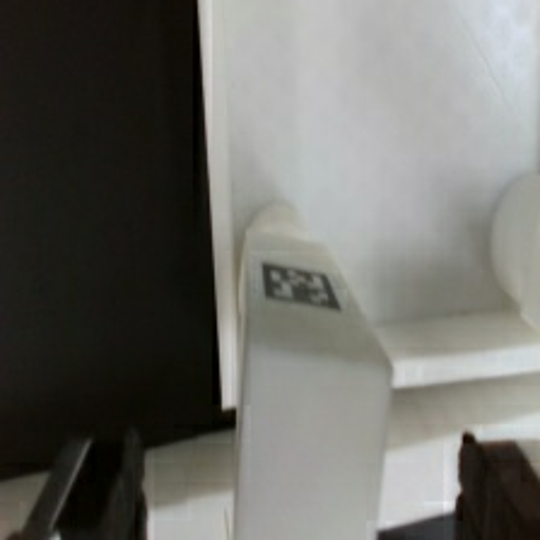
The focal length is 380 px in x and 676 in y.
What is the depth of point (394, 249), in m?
0.175
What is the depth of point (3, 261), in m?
0.170
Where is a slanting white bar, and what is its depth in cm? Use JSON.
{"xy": [317, 396], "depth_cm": 8.3}
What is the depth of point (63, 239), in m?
0.170
